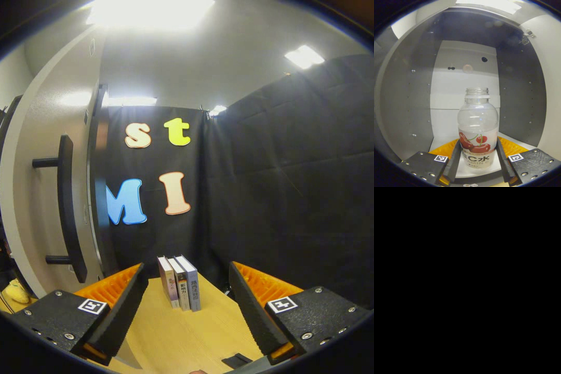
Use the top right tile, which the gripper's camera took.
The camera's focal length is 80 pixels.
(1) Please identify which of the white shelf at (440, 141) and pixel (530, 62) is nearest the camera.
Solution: Should be pixel (530, 62).
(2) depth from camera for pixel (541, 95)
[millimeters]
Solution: Its depth is about 180 mm.
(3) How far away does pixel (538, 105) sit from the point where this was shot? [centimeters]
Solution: 19.1 cm from the camera.
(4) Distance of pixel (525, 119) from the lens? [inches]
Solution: I'd estimate 9.5 in.
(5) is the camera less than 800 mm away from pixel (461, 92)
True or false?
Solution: true
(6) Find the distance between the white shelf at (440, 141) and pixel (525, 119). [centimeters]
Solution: Estimated: 37.9 cm.
